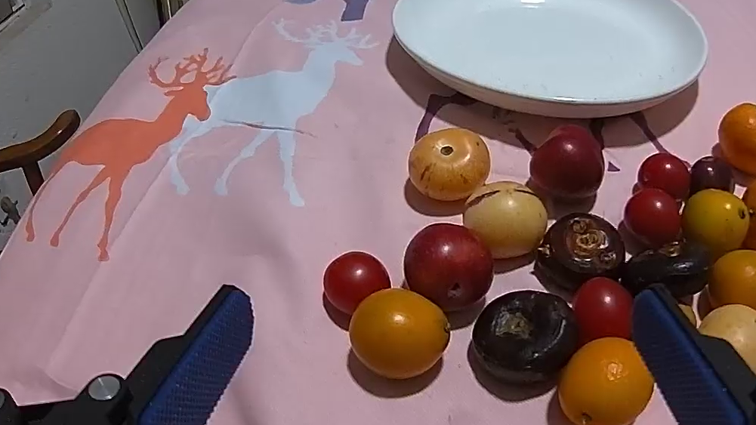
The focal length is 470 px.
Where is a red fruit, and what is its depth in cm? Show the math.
Location: (449, 265)
Opposite edges: (410, 242), (488, 288)
Size in the image = sqrt((488 - 410)^2 + (288 - 242)^2) = 91 px
Physical size ≈ 3.9 cm
Depth = focal length * physical size / size in the image = 470 * 3.9 / 91 = 20.1 cm
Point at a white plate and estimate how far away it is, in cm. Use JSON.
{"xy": [533, 37], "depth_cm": 38.1}
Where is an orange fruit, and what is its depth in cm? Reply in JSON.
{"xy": [605, 384], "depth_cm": 14.3}
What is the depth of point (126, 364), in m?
0.17
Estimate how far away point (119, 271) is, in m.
0.21
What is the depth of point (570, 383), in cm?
15.0
